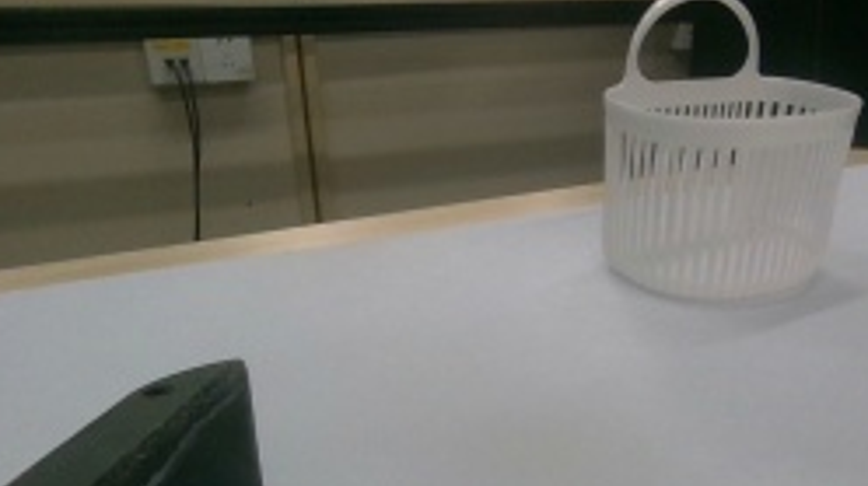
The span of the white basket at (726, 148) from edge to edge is 0.12 meters.
